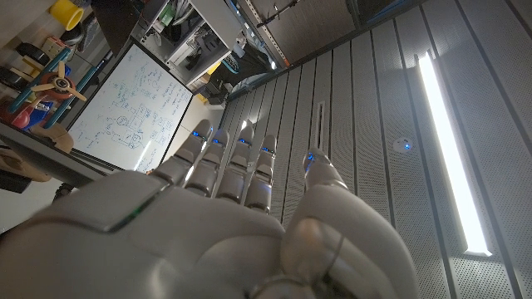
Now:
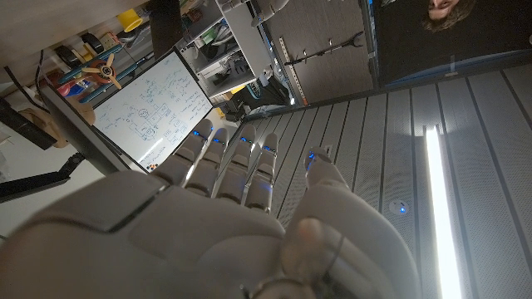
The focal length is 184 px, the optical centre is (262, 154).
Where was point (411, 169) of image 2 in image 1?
[408, 104]
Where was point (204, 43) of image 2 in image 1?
[164, 25]
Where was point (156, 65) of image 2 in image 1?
[119, 64]
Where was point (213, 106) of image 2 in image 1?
[193, 94]
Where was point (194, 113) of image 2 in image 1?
[176, 106]
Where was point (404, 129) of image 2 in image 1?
[394, 64]
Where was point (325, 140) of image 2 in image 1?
[316, 98]
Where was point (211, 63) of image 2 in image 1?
[178, 46]
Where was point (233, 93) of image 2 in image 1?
[210, 74]
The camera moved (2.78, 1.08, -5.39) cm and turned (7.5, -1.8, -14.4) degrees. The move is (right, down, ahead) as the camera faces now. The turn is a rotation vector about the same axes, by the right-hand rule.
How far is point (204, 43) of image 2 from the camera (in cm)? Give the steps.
Match in image 1: (164, 25)
Lens distortion: small, but non-square pixels can throw off triangulation
Estimated depth ≈ 225.4 cm
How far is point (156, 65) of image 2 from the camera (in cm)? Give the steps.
Match in image 1: (119, 64)
Lens distortion: small, but non-square pixels can throw off triangulation
Estimated depth ≈ 207.7 cm
